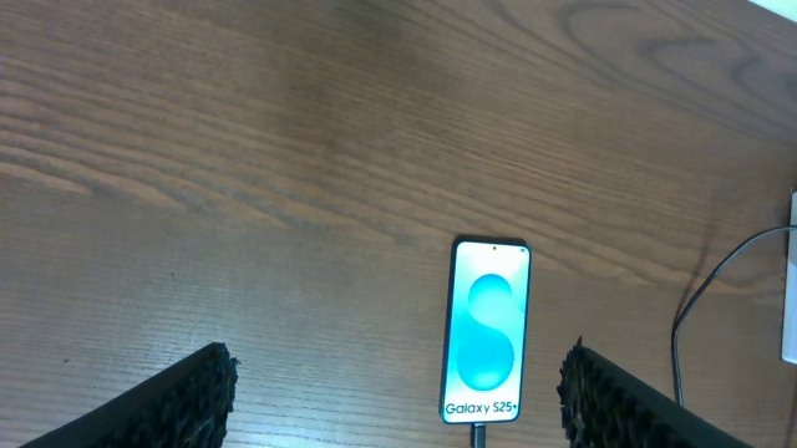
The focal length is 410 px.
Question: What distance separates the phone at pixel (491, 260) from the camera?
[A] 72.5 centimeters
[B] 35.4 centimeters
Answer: B

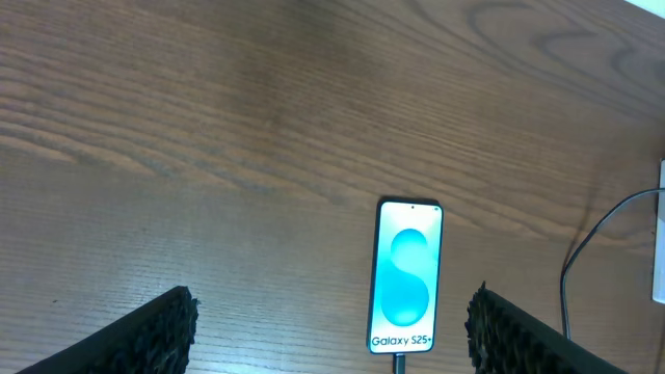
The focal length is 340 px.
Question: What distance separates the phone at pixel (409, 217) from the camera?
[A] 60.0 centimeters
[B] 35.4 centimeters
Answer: B

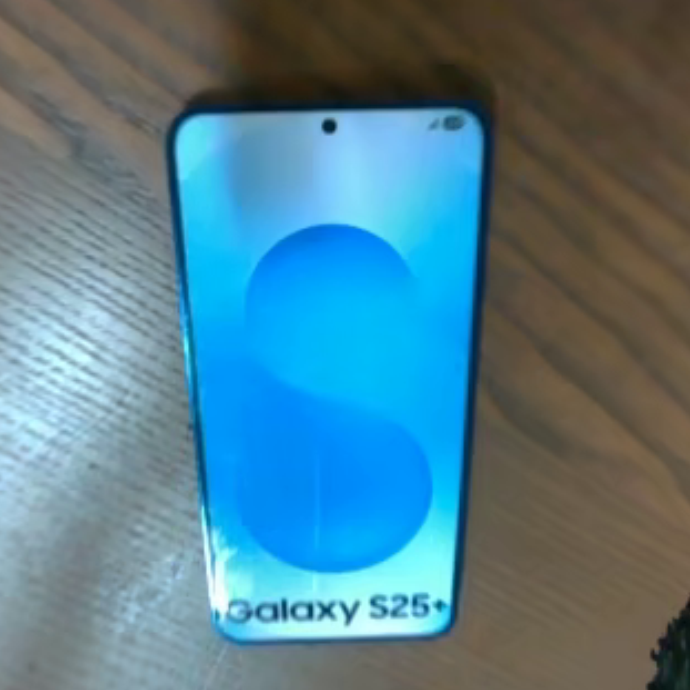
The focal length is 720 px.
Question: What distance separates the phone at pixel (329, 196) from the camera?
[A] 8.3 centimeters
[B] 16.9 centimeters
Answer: B

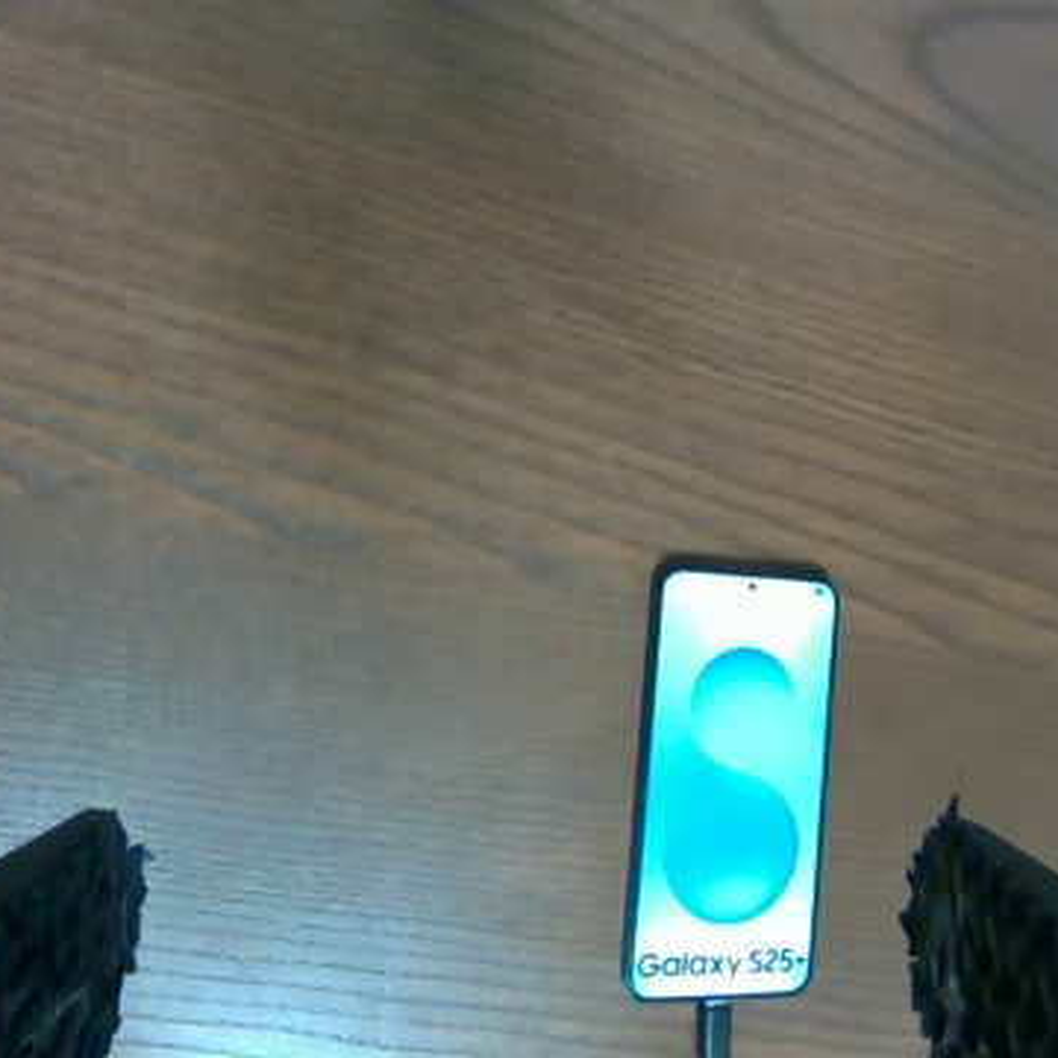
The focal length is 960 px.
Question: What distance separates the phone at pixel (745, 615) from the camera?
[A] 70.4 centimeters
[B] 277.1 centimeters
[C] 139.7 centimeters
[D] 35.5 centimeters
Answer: D

